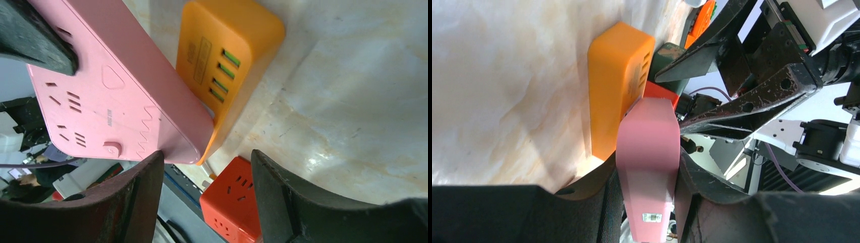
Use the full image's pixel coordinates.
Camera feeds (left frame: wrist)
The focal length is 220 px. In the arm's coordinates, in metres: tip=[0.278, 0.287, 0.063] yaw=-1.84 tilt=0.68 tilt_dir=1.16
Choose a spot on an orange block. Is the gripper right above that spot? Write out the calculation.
Orange block: pixel (227, 55)
Where the gripper would land: (208, 153)
Error right in the image ~ 0.000 m
Error up in the image ~ 0.065 m
Image right, in the arm's axes = (cos(yaw), sin(yaw)) = (cos(-1.84), sin(-1.84)) = (-0.266, -0.964)
Image up, in the arm's axes = (-sin(yaw), cos(yaw)) = (0.964, -0.266)
Move = error right * image right + error up * image up = 0.000 * (-0.266, -0.964) + 0.065 * (0.964, -0.266) = (0.063, -0.017) m
New position = tip + move = (0.278, 0.287) + (0.063, -0.017) = (0.341, 0.270) m
Distance to move = sqrt(0.063**2 + (-0.017)**2) = 0.065 m
Lined up (within 0.02 m)? 0.065 >= 0.02, so no
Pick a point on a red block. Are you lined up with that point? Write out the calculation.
Red block: pixel (235, 203)
Where the gripper would land: (208, 153)
Error right in the image ~ 0.021 m
Error up in the image ~ -0.065 m
Image right, in the arm's axes = (cos(yaw), sin(yaw)) = (cos(-1.84), sin(-1.84)) = (-0.266, -0.964)
Image up, in the arm's axes = (-sin(yaw), cos(yaw)) = (0.964, -0.266)
Move = error right * image right + error up * image up = 0.021 * (-0.266, -0.964) + (-0.065) * (0.964, -0.266) = (-0.068, -0.003) m
New position = tip + move = (0.278, 0.287) + (-0.068, -0.003) = (0.210, 0.284) m
Distance to move = sqrt((-0.068)**2 + (-0.003)**2) = 0.068 m
Lined up (within 0.02 m)? 0.068 >= 0.02, so no
